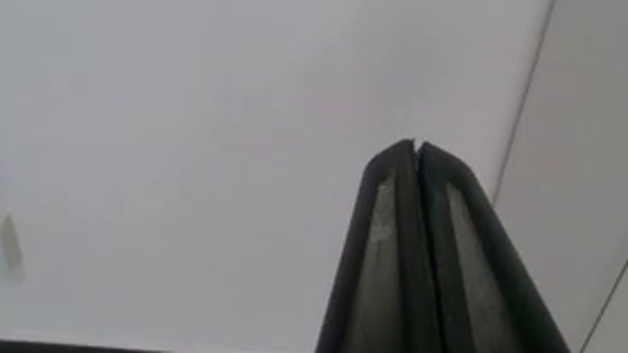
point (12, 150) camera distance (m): 0.745
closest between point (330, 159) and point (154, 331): point (330, 159)
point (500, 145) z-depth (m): 0.692
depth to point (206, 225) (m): 0.792
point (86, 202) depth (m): 0.784
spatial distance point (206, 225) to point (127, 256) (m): 0.109
